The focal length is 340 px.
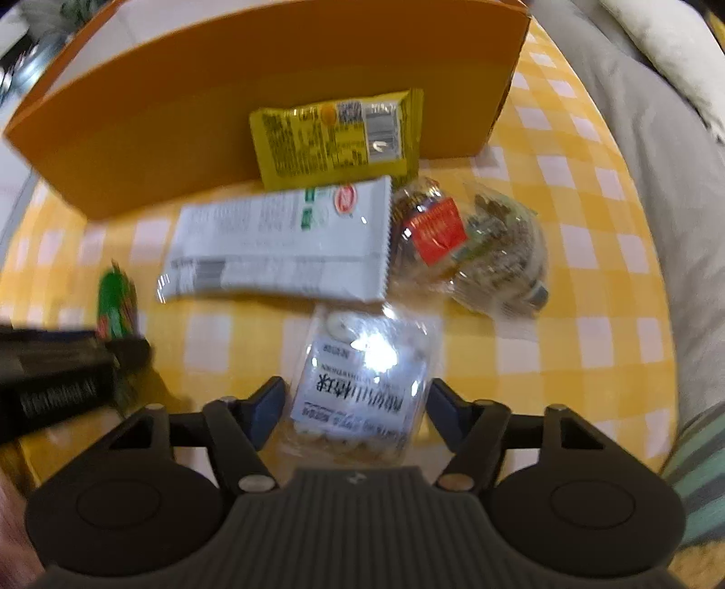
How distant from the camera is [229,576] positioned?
0.107 ft

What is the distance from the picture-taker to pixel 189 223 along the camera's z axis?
187 millimetres

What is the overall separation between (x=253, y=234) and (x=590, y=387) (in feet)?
0.681

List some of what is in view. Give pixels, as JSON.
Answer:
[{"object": "clear candy tub", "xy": [362, 385]}]

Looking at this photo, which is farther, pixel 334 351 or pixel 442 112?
pixel 442 112

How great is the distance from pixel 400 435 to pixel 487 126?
0.606ft

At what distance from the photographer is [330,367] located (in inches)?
5.46

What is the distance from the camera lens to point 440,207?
0.146m

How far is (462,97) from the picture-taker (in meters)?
0.157

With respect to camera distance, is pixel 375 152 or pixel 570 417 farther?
pixel 375 152

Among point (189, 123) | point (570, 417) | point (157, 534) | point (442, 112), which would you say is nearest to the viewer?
point (157, 534)

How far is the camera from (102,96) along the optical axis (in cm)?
10.6

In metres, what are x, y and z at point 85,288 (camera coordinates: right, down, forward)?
(-0.190, -0.012, 0.181)

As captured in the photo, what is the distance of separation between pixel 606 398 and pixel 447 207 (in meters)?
0.147

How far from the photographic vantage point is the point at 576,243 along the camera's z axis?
0.615ft

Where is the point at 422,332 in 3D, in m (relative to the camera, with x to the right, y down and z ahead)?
(0.032, 0.013, 0.166)

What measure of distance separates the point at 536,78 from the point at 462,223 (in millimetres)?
248

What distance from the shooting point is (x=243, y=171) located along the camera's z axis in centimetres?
19.1
